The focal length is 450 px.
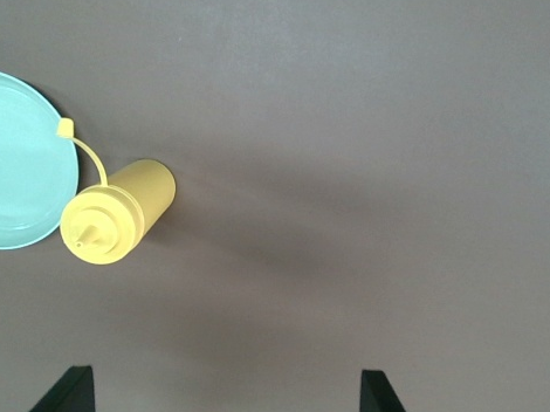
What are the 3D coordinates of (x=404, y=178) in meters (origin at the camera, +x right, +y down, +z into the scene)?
(0.146, -0.031, 0.519)

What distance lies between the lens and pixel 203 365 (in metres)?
0.58

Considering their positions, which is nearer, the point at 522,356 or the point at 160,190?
the point at 160,190

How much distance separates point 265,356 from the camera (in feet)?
1.89

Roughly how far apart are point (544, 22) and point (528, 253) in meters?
0.26

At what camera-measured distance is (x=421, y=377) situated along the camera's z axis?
0.59 meters

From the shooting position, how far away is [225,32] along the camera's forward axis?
47.6 centimetres

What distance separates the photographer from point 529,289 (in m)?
0.56

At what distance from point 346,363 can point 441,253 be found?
0.18 meters

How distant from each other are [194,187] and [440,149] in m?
0.28

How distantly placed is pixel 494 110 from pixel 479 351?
300mm

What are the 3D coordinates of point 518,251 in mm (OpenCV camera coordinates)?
(290, 54, 544)

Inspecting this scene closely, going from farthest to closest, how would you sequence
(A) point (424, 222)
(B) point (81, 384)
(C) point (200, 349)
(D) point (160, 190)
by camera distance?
(C) point (200, 349)
(A) point (424, 222)
(D) point (160, 190)
(B) point (81, 384)

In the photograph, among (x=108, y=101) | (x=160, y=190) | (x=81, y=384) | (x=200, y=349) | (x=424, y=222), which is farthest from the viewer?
(x=200, y=349)

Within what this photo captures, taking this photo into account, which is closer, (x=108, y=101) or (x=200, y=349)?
(x=108, y=101)

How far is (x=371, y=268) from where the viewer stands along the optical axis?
1.792ft

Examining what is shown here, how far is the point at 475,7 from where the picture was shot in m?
0.47

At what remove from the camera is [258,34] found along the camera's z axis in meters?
0.48

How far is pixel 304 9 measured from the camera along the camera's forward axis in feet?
1.55

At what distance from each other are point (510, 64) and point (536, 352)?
1.178ft

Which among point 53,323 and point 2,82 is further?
point 53,323

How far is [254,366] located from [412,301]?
216 millimetres

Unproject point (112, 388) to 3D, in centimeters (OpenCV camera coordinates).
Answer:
(-21.4, 24.0, 58.5)
